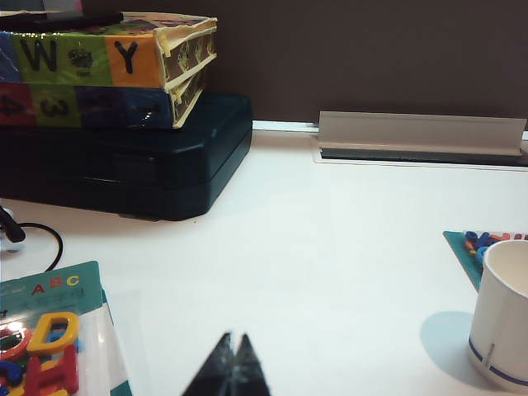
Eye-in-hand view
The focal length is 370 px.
what sideways move puts the gripper in line with the dark case at (x=133, y=169)?
[A] left 14.5 centimeters [B] right 14.5 centimeters
A
How far in front of the end effector tip, along its axis, is the dark case at (x=133, y=169)?
[A] 30.9 centimeters [B] 84.5 centimeters [C] 51.1 centimeters
A
